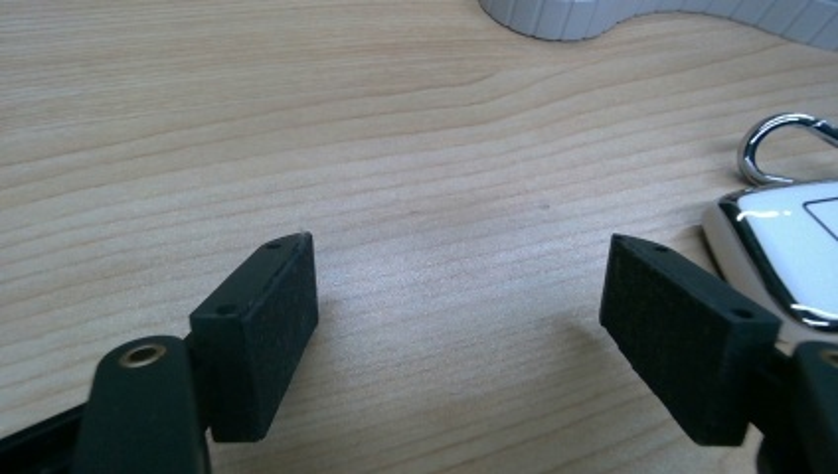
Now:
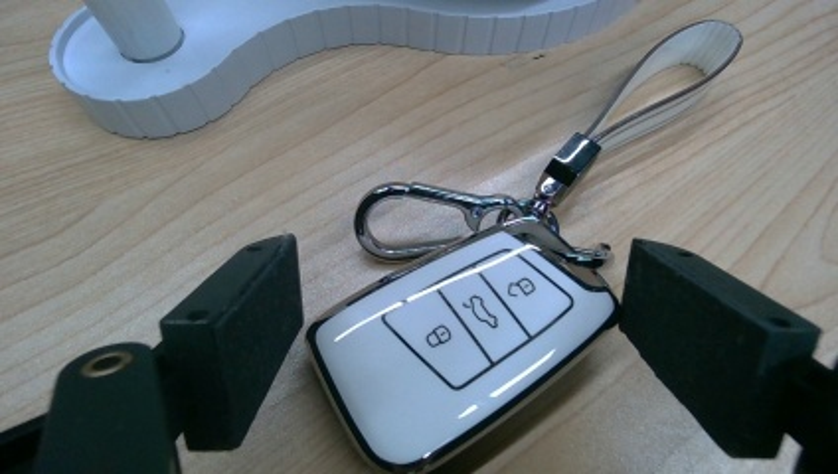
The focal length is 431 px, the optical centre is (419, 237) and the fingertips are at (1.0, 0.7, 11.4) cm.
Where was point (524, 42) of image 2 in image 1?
out of view
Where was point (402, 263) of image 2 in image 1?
[763, 185]
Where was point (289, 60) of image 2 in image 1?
[648, 11]
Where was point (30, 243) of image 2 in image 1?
[447, 85]
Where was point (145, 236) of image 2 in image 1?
[536, 105]
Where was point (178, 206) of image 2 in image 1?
[561, 92]
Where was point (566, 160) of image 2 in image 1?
out of view
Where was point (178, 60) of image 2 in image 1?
out of view
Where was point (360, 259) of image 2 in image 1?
[719, 176]
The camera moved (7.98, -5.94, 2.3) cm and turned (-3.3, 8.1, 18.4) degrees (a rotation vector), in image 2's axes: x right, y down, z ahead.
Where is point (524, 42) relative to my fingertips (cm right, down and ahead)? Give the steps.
In image 1: out of view, so can't triangulate
Estimated depth ≈ 15.5 cm
Right of the camera = (x - centre x) · depth / focal length = (524 - 419) · 15.5 / 431 = 3.8 cm
Down from the camera = (y - centre y) · depth / focal length = (42 - 237) · 15.5 / 431 = -7.0 cm
Offset = (right, down, depth) - fingertips = (3.8, -7.0, 15.5) - (1.0, 0.7, 11.4) = (2.8, -7.7, 4.1) cm
If I closed now, would that point be between the fingertips? no
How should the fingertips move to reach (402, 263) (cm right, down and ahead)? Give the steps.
In image 1: (763, 185)
Lens distortion: small
Without the rotation = (763, 185) rotated by (3.3, -8.1, -18.4) degrees = (644, 77)
Shift in x = 644 - 402 = 242 px
Pixels from centre = 644 - 419 = 225 px
Depth = (focal length · move right - pixels from centre · move ahead) / shift = (431 · 7.98 - 225 · 2.3) / 242 = (3439.38 - 517.5) / 242 = 2921.88 / 242 = 12.1 cm
Right of the camera = (x - centre x) · depth / focal length = (402 - 419) · 12.1 / 431 = -0.5 cm
Down from the camera = (y - centre y) · depth / focal length = (263 - 237) · 12.1 / 431 = 0.7 cm
Offset = (right, down, depth) - fingertips = (-0.5, 0.7, 12.1) - (1.0, 0.7, 11.4) = (-1.5, 0.0, 0.7) cm
If I closed now, would that point be between the fingertips? maybe
